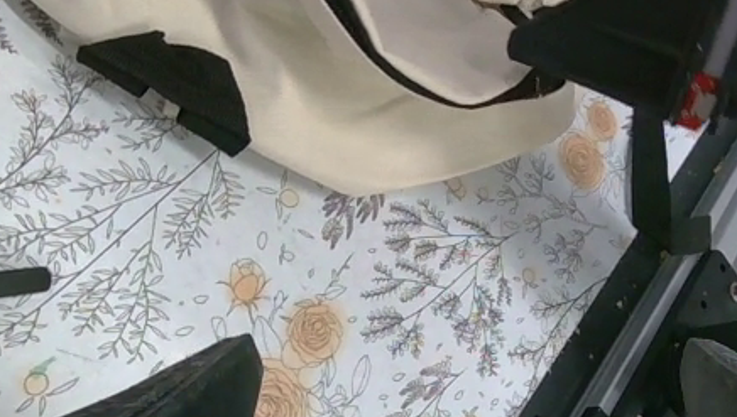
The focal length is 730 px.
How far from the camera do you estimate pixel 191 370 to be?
0.123 m

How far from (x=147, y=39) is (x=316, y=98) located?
74mm

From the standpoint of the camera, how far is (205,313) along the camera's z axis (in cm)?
32.3

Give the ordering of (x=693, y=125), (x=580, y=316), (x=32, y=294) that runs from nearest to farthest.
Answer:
(x=693, y=125)
(x=32, y=294)
(x=580, y=316)

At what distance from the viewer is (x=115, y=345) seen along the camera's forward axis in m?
0.302

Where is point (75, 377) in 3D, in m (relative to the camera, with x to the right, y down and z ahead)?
(-0.111, 0.065, 0.292)

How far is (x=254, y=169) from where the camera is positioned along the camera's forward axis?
35.3 centimetres

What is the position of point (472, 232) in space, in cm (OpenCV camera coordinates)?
(5.9, 1.3, 40.4)

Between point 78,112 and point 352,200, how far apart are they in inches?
4.99

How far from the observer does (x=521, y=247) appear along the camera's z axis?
1.374ft

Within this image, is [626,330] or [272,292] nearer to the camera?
[272,292]

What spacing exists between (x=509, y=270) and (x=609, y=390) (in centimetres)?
9.7

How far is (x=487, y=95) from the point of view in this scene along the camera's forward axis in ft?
1.062

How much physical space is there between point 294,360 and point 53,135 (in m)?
0.136

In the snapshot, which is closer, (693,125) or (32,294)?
(693,125)

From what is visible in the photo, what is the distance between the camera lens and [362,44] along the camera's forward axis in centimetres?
29.2

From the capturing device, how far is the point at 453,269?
39.1 cm

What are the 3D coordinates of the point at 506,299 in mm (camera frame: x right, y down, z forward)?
(78, 51, 402)

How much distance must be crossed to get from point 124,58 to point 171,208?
0.209 feet

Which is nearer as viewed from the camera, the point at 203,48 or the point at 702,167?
the point at 203,48

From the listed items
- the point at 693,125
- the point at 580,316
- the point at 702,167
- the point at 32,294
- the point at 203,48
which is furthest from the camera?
the point at 702,167

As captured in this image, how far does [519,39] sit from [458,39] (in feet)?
0.262

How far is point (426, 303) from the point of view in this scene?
377mm
